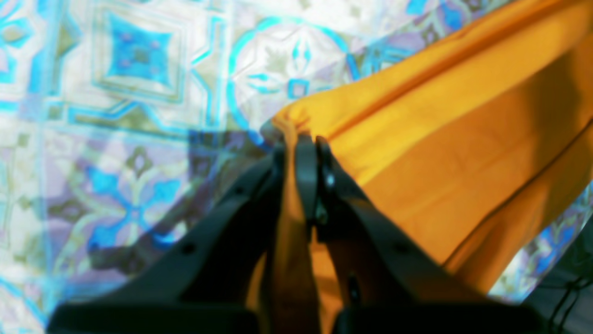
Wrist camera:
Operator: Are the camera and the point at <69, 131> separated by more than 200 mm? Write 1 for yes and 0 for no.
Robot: 0
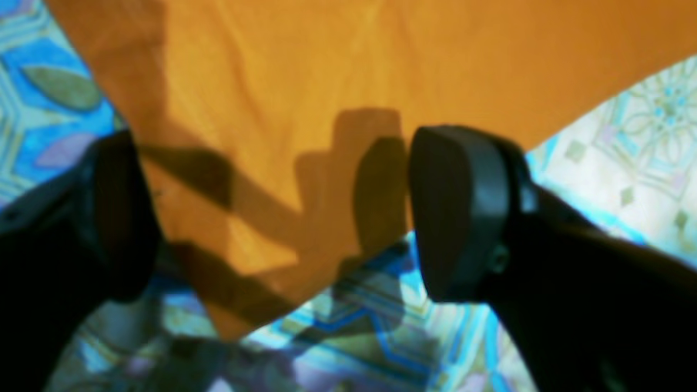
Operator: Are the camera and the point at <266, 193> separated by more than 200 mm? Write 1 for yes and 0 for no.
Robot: 0
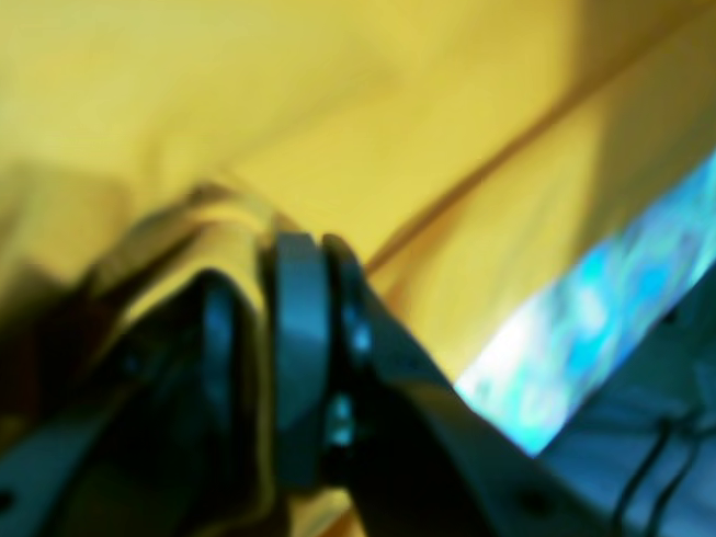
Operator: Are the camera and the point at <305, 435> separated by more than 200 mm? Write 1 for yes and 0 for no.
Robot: 0
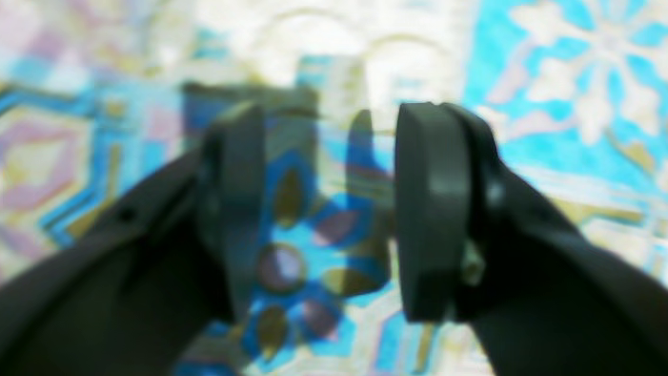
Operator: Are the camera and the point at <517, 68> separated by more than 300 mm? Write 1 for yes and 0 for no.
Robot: 0
